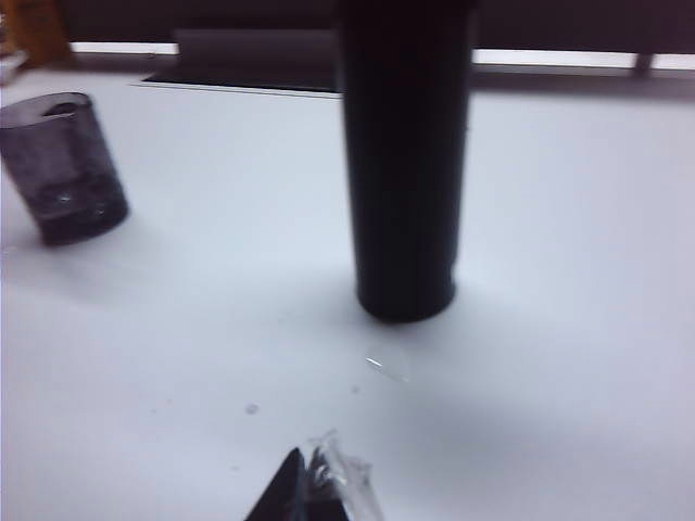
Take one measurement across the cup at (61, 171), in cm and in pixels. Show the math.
Physical size: about 12.2 cm
Edge pixels: (34, 97), (86, 239)
Apparent size = sqrt((86 - 34)^2 + (239 - 97)^2) = 151 px
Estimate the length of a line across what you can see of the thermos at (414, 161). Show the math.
Physical size: about 5.8 cm
Edge pixels: (348, 161), (464, 161)
Apparent size = 464 - 348 = 116 px
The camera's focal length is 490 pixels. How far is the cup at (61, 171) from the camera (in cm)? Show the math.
Distance from the camera = focal length * physical size / apparent size = 490 * 12.2 / 151 = 39.6 cm
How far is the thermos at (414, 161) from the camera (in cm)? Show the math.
Distance from the camera = focal length * physical size / apparent size = 490 * 5.8 / 116 = 24.5 cm
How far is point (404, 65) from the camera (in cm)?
20.7
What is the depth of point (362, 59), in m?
0.212
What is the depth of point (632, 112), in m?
0.514
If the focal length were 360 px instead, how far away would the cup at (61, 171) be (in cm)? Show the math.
Distance from the camera = focal length * physical size / apparent size = 360 * 12.2 / 151 = 29.1 cm
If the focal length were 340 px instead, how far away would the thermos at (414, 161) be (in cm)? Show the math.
Distance from the camera = focal length * physical size / apparent size = 340 * 5.8 / 116 = 17.0 cm
